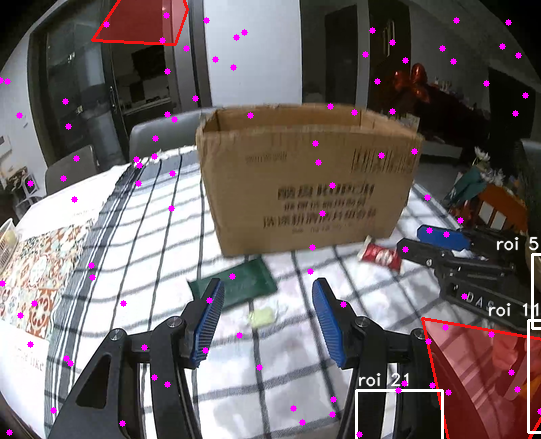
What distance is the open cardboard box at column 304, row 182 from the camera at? 18.6 centimetres
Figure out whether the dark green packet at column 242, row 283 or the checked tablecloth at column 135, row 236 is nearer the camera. the dark green packet
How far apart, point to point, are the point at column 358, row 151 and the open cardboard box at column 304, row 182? 6.0 centimetres
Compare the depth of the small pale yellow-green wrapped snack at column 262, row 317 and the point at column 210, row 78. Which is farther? the point at column 210, row 78
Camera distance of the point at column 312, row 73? 271.3 centimetres
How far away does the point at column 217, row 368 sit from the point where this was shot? 15.6 centimetres
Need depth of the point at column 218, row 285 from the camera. 11.0 centimetres
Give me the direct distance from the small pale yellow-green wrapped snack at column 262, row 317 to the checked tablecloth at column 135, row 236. 24.7 centimetres
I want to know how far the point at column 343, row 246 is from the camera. 26.1 centimetres
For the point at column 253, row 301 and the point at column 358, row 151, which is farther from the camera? the point at column 253, row 301
